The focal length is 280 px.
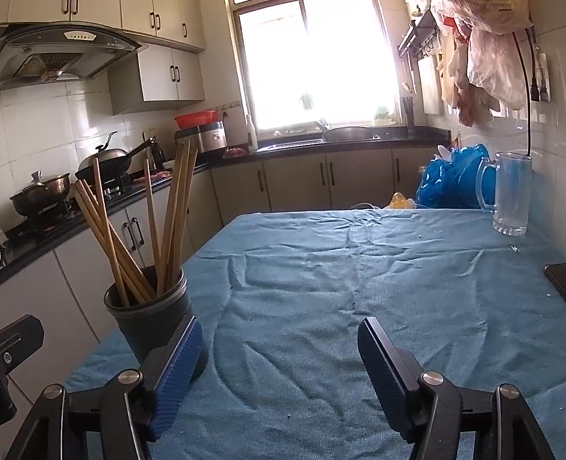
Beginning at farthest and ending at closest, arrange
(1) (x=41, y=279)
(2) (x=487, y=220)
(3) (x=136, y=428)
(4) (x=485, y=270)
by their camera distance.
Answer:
(1) (x=41, y=279) → (2) (x=487, y=220) → (4) (x=485, y=270) → (3) (x=136, y=428)

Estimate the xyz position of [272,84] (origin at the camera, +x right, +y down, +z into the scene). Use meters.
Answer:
(-0.080, -1.152, 2.033)

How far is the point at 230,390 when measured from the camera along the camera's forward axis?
0.745 feet

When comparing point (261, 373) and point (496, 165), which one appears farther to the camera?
point (496, 165)

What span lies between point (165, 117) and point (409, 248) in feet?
7.041

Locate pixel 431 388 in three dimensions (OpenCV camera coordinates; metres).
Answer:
(0.044, 0.046, 0.065)

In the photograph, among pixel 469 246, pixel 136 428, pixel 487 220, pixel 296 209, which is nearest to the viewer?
pixel 136 428

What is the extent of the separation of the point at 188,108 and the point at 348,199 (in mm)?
1541

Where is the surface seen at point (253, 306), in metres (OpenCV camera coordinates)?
(-0.038, 0.098, 0.351)

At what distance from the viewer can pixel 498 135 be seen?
719mm

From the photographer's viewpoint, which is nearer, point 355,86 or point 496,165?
point 496,165

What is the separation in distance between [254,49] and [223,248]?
2.064m

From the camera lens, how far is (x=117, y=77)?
1.399 metres

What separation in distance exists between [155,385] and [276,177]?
1.597 meters

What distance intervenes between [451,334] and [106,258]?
1107 mm

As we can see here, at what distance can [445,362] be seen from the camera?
0.704 feet

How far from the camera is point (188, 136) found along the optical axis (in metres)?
1.626

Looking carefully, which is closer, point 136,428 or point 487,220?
point 136,428

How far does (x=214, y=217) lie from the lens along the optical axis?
69.36 inches

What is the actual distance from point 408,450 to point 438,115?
1733 millimetres

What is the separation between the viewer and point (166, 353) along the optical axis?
87 mm

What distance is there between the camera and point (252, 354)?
0.887ft

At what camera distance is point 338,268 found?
411 mm
